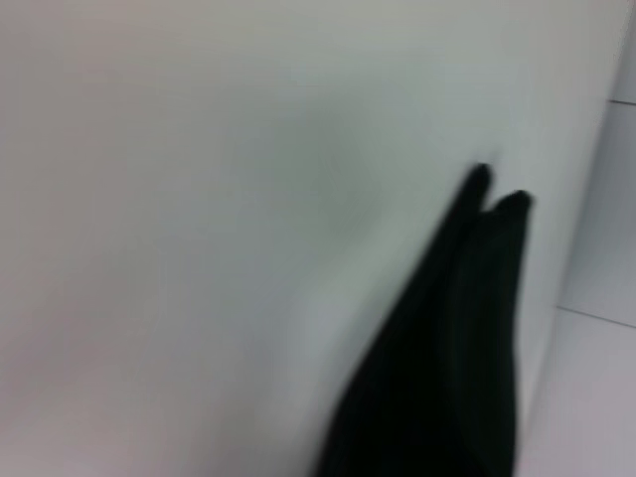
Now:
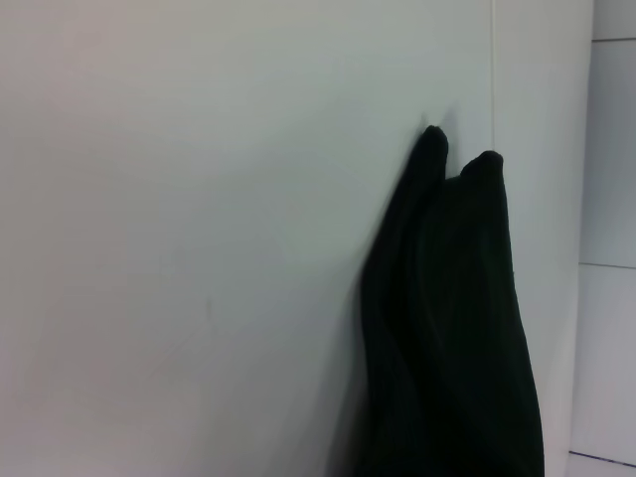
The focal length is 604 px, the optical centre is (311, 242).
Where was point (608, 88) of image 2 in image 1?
[615, 148]
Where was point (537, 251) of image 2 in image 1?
[528, 288]
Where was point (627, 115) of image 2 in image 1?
[627, 176]
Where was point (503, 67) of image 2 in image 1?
[537, 117]
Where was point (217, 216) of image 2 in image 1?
[336, 212]
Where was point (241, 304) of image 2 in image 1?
[335, 285]
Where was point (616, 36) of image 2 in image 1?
[631, 100]
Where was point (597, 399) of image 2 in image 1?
[550, 438]
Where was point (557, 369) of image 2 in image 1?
[521, 401]
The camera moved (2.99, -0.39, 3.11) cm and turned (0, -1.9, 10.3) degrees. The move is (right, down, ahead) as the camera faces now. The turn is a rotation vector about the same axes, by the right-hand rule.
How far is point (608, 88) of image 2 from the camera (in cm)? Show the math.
Same point in image 1: (615, 148)
Lens distortion: small
Without the rotation = (615, 148) rotated by (0, 1.9, -10.3) degrees = (618, 91)
Parallax in x = 618 − 608 = 10 px
Pixels from centre = 618 − 311 = 307 px
Depth = (focal length × move right − pixels from centre × move ahead) / parallax = (604 × 2.99 − 307 × 3.11) / 10 = (1805.96 − 954.77) / 10 = 851.19 / 10 = 85.1 cm
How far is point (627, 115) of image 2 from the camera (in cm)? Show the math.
Same point in image 1: (627, 176)
Lens distortion: small
Without the rotation = (627, 176) rotated by (0, 1.9, -10.3) degrees = (636, 117)
Parallax in x = 636 − 627 = 9 px, too small to triangulate
Estimated depth ≈ 85.2 cm
